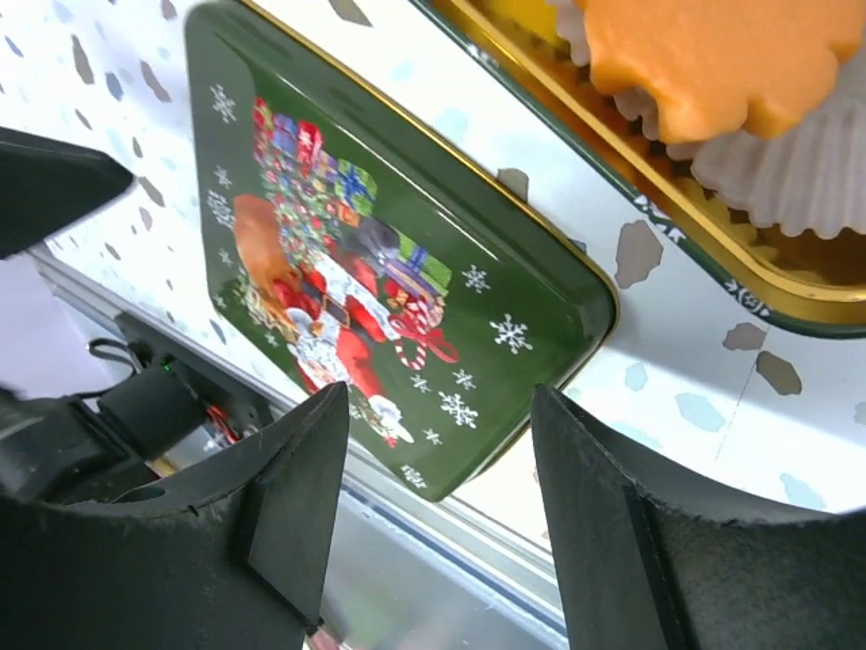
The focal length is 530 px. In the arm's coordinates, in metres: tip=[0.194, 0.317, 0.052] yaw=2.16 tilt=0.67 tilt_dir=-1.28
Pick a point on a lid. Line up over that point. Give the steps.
Lid: at (374, 263)
Where the gripper would land: (494, 344)
Error right in the picture ≈ -0.048 m
Error up in the picture ≈ 0.013 m
Picture right, in the arm's axes = (cos(yaw), sin(yaw)) = (cos(2.16), sin(2.16)) = (-0.556, 0.831)
Picture up, in the arm's axes = (-sin(yaw), cos(yaw)) = (-0.831, -0.556)
Move = error right * picture right + error up * picture up = -0.048 * (-0.556, 0.831) + 0.013 * (-0.831, -0.556) = (0.016, -0.047) m
New position = tip + move = (0.194, 0.317) + (0.016, -0.047) = (0.210, 0.270) m
Length of the move = sqrt(0.016^2 + (-0.047)^2) = 0.050 m
Already lined up (within 0.02 m)? 0.050 >= 0.02, so no
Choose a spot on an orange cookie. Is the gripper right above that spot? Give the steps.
Orange cookie: at (723, 67)
Where the gripper would land: (494, 344)
Error right in the picture ≈ 0.046 m
Error up in the picture ≈ 0.091 m
Picture right, in the arm's axes = (cos(yaw), sin(yaw)) = (cos(2.16), sin(2.16)) = (-0.556, 0.831)
Picture up, in the arm's axes = (-sin(yaw), cos(yaw)) = (-0.831, -0.556)
Move = error right * picture right + error up * picture up = 0.046 * (-0.556, 0.831) + 0.091 * (-0.831, -0.556) = (-0.101, -0.012) m
New position = tip + move = (0.194, 0.317) + (-0.101, -0.012) = (0.093, 0.305) m
Length of the move = sqrt((-0.101)^2 + (-0.012)^2) = 0.102 m
Lined up (within 0.02 m)? 0.102 >= 0.02, so no
